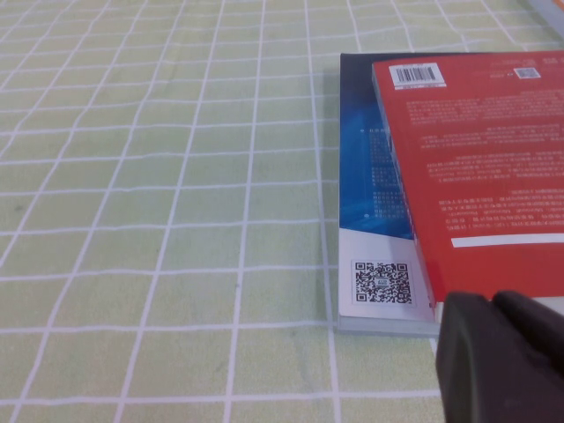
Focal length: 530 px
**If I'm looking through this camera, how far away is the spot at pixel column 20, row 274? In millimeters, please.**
331mm

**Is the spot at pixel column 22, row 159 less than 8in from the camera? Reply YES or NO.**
NO

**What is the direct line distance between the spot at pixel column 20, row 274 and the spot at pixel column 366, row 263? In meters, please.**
0.210m

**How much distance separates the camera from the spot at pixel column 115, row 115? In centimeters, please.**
46.1cm

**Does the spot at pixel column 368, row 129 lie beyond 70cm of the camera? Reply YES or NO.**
NO

